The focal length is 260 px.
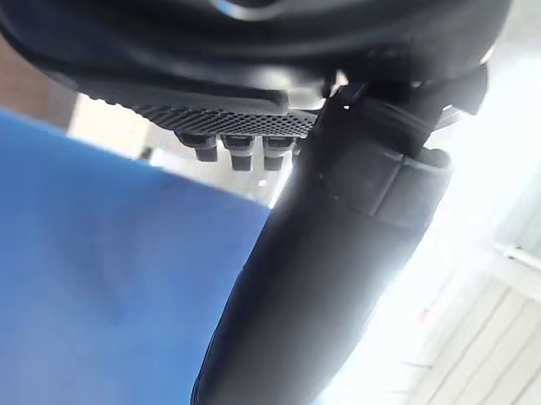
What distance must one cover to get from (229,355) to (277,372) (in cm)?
1.3

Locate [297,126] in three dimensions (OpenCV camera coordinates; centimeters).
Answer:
(1.0, -2.8, 9.6)

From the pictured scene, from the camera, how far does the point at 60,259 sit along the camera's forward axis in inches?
5.20

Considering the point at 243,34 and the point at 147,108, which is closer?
the point at 243,34

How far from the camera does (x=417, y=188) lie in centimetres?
4.9

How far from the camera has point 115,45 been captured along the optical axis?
0.044m

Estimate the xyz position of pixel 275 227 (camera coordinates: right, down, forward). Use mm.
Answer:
(1, 6, 60)

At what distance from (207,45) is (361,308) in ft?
0.188

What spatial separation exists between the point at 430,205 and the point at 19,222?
169mm

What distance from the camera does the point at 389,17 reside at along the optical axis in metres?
0.038

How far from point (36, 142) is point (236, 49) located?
0.145 meters

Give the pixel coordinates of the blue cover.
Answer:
(97, 279)

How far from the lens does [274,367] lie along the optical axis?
0.195 ft

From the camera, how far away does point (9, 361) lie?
115mm

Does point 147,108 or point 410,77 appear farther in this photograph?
point 147,108

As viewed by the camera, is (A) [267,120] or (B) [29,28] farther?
(A) [267,120]

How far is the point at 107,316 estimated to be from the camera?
0.136m

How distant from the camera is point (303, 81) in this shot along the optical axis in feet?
0.159
